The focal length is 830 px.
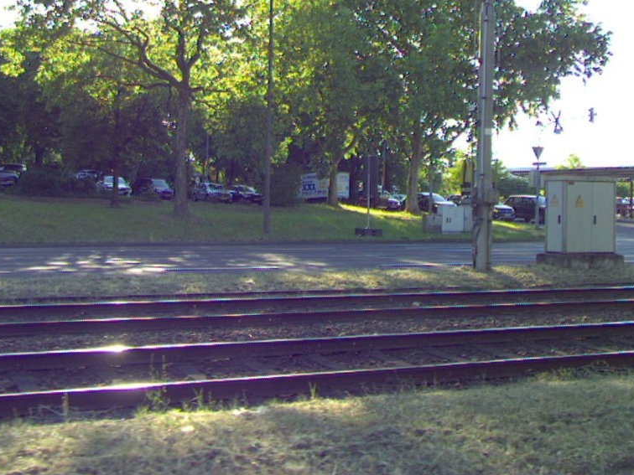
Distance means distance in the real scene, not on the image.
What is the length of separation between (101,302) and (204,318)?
1.73 metres

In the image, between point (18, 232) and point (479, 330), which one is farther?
point (18, 232)

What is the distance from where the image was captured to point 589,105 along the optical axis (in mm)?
47594

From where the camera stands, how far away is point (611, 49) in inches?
1895

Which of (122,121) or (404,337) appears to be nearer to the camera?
(404,337)

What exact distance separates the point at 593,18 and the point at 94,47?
2710cm

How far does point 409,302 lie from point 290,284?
1.81 metres

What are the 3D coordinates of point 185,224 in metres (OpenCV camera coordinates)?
(-5.22, -0.48, 32.26)

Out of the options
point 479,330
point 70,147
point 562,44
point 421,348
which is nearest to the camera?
point 421,348

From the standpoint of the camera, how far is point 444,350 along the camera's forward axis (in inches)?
339

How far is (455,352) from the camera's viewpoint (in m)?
8.62

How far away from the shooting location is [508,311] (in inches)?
462

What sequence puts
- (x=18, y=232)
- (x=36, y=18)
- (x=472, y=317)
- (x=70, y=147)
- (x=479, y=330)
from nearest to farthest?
(x=479, y=330), (x=472, y=317), (x=18, y=232), (x=36, y=18), (x=70, y=147)

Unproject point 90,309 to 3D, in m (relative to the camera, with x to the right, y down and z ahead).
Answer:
(-2.96, 0.91, 10.51)

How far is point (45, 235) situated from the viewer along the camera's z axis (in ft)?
90.3

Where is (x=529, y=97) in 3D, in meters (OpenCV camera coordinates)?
(12.58, -8.22, 52.18)

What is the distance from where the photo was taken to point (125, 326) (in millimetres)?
9201

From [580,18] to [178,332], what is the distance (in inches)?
1697

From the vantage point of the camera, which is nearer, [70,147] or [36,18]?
[36,18]

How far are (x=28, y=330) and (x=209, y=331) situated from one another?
1968 mm

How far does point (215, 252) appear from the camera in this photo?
22180 mm

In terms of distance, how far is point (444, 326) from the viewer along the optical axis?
1009cm

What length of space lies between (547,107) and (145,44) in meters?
22.1
